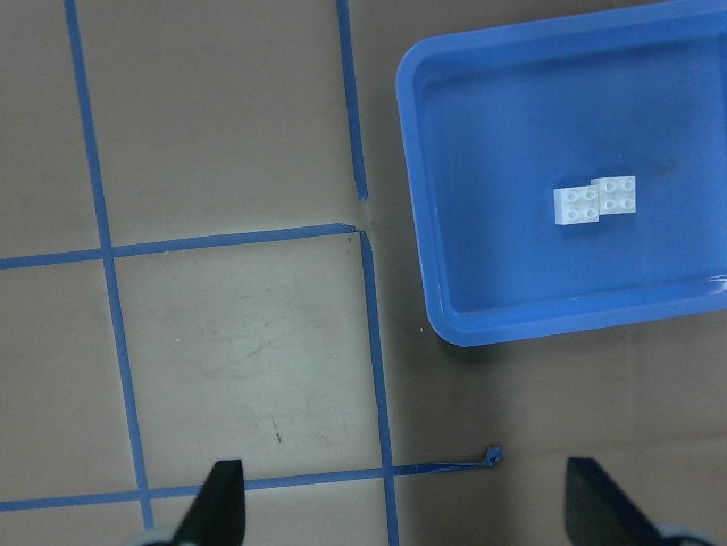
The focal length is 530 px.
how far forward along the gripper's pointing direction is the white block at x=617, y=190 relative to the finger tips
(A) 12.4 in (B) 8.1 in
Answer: A
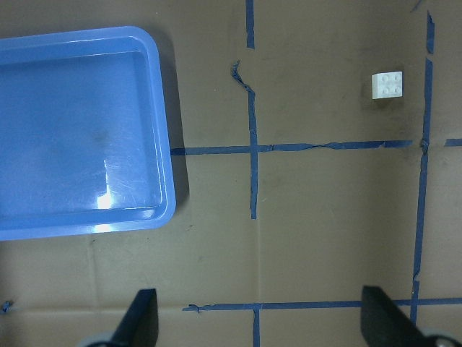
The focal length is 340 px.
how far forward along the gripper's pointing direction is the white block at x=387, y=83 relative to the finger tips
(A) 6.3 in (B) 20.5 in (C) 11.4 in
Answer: C
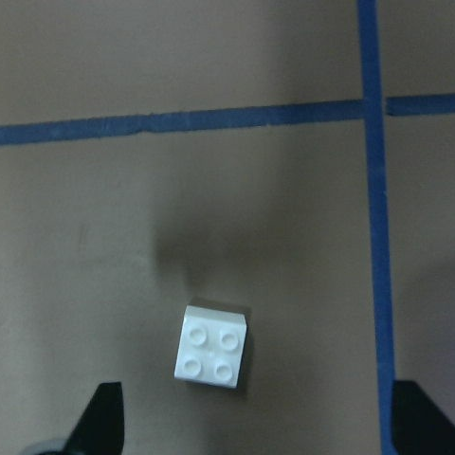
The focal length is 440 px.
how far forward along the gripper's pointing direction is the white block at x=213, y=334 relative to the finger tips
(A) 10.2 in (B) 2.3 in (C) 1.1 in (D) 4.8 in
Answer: B
